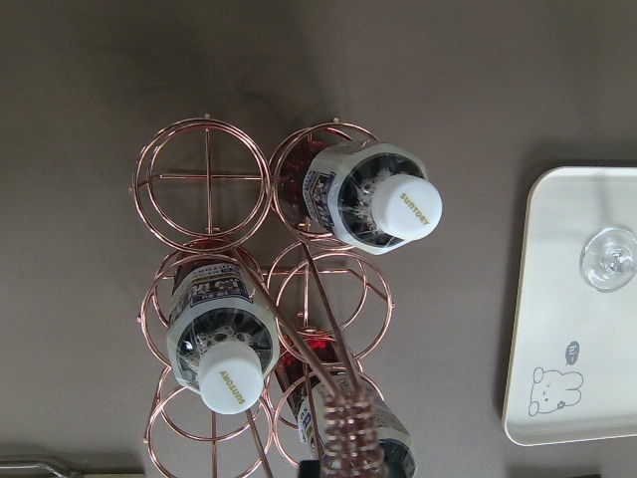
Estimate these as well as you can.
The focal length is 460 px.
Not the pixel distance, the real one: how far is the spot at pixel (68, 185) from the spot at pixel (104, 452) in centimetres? 26.0 centimeters
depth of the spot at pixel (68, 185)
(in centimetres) 39.3 centimeters
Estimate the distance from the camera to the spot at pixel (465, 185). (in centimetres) 44.5 centimeters
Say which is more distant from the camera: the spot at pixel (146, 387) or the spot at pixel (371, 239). The spot at pixel (146, 387)
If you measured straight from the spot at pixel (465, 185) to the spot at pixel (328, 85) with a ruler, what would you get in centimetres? 16.1 centimeters
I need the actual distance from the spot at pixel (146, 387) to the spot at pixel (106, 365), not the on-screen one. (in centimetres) 4.2 centimeters
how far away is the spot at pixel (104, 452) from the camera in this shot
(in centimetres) 45.0 centimeters
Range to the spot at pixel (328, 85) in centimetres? 40.7 centimeters
